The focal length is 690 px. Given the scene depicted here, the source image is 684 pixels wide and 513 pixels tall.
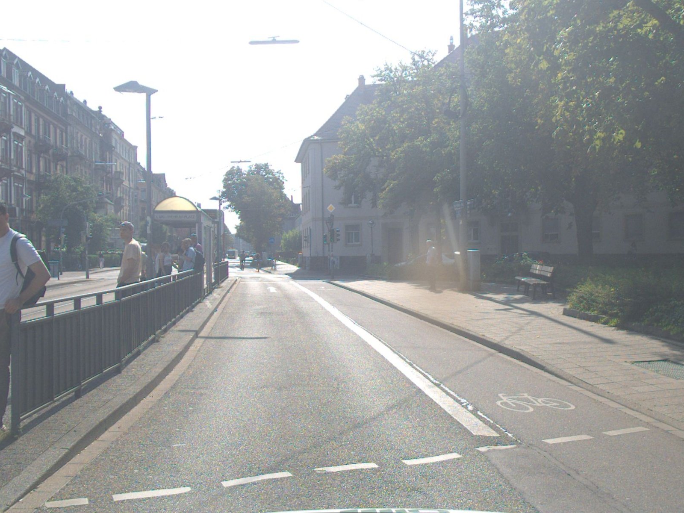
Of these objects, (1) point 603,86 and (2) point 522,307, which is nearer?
(1) point 603,86

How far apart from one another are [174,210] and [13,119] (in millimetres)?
49880

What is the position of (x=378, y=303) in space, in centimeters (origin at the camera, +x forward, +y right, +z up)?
(2090, 111, -136)

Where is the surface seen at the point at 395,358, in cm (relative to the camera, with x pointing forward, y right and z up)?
(1022, 79, -143)

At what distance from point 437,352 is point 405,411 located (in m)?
4.05

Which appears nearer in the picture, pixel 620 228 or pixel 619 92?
pixel 619 92

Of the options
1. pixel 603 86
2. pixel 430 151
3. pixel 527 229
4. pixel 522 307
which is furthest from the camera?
pixel 527 229

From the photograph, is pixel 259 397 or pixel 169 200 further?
pixel 169 200

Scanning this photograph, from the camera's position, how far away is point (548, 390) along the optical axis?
848cm

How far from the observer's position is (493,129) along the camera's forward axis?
25.3m

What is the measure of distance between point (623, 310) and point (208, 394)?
8.20m

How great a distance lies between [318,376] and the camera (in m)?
8.75

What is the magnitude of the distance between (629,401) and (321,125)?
52437mm

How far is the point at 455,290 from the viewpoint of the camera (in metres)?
23.2

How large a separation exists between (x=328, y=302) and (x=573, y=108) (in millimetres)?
11745

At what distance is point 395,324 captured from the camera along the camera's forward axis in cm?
1490

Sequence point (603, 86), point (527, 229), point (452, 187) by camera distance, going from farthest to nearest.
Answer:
point (527, 229) → point (452, 187) → point (603, 86)

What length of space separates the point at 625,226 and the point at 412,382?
41.0 metres

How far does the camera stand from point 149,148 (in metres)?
11.4

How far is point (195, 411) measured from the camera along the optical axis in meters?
6.90

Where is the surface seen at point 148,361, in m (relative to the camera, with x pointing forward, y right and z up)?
(9.00, -2.51, -1.29)

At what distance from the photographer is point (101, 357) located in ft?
24.2

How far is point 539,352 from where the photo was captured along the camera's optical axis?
10255mm
